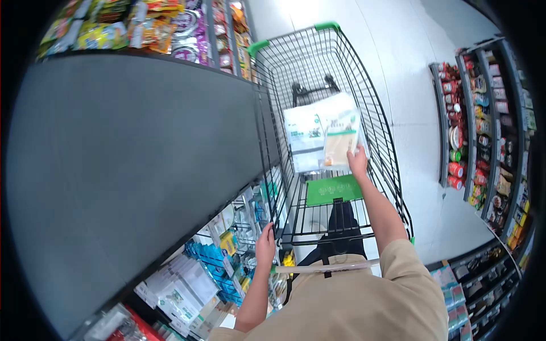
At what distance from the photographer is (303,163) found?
2.848ft

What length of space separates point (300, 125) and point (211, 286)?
0.857m

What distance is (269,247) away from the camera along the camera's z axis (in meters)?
0.567

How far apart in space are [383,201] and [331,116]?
52.0 cm

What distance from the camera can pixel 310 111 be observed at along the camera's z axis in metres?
0.810

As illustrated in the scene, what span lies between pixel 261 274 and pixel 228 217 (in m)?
0.367

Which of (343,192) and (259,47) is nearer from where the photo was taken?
(259,47)

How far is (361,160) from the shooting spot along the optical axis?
0.554 m

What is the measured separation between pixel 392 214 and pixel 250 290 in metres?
0.467

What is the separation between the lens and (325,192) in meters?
0.707

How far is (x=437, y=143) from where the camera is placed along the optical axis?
1.000 meters

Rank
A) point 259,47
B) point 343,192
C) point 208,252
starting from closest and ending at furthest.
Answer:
point 259,47
point 343,192
point 208,252

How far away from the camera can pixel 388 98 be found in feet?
3.380

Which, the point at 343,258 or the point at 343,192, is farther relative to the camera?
the point at 343,192

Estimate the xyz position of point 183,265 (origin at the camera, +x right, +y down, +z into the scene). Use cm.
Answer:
(-37.2, 36.9, 57.3)

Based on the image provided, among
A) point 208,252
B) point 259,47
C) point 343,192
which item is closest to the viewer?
point 259,47

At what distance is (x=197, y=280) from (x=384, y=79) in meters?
1.687

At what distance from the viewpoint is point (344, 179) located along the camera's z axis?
28.80 inches

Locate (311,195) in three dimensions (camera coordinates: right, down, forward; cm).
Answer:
(15.7, 8.6, 73.3)

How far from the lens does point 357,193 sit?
0.629 meters

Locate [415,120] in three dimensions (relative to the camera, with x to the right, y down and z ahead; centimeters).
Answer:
(112.9, -43.5, 100.1)

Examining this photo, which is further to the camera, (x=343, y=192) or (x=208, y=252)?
(x=208, y=252)

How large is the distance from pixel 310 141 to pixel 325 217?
0.601m
